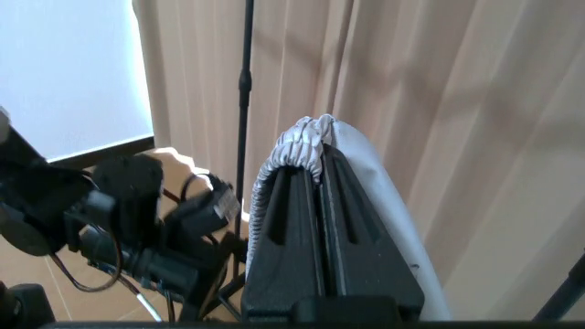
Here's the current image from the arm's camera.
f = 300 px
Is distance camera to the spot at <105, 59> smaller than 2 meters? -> yes
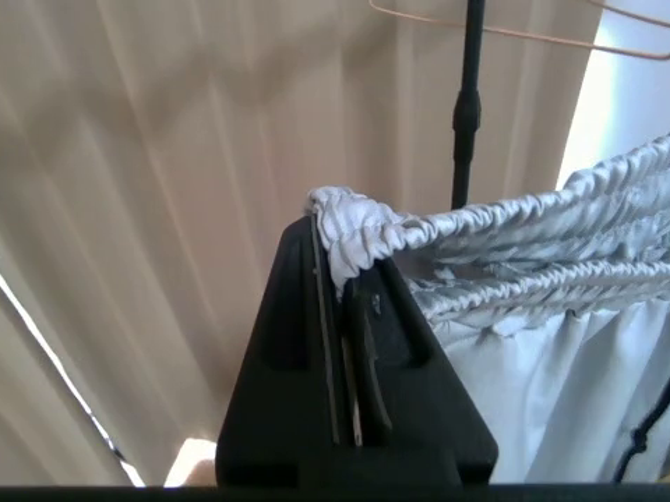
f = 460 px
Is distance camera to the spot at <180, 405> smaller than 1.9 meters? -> yes
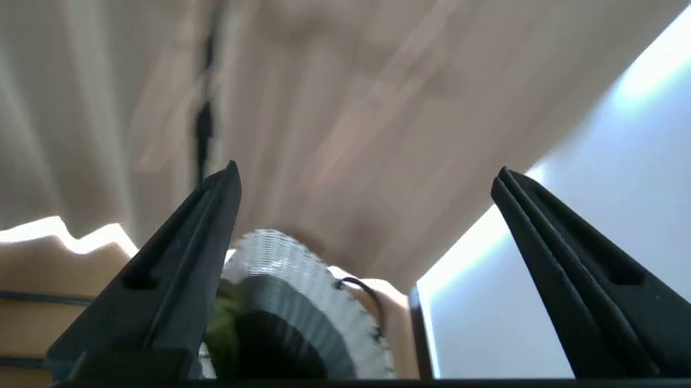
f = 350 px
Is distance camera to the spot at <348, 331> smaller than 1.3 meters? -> yes
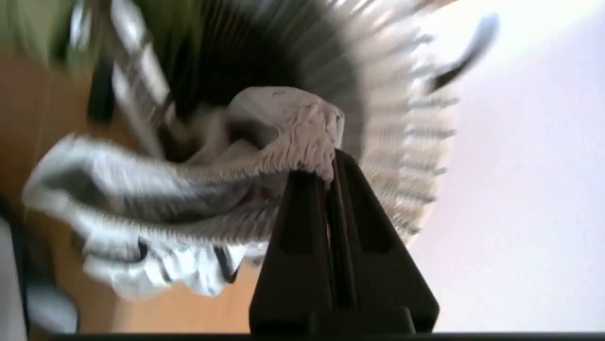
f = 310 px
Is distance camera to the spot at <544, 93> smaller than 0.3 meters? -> no
